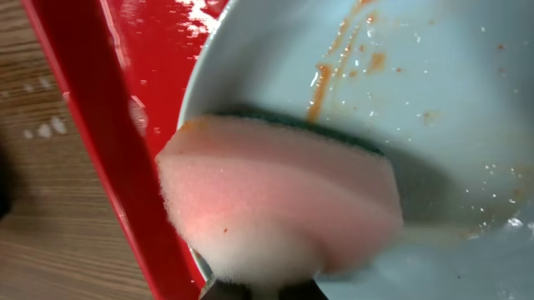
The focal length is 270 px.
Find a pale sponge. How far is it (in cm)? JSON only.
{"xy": [280, 195], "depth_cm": 6.9}
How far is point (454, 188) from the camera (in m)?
0.08
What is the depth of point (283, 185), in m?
0.07
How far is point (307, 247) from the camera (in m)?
0.07
